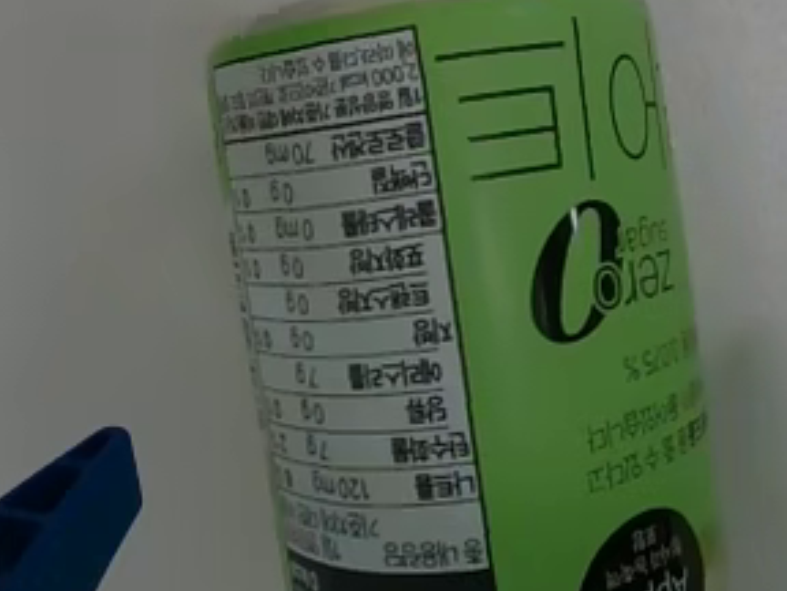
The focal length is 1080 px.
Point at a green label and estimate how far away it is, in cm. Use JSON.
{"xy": [465, 307], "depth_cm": 12.5}
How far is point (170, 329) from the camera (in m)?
0.189
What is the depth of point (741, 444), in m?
0.184
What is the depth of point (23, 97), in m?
0.190
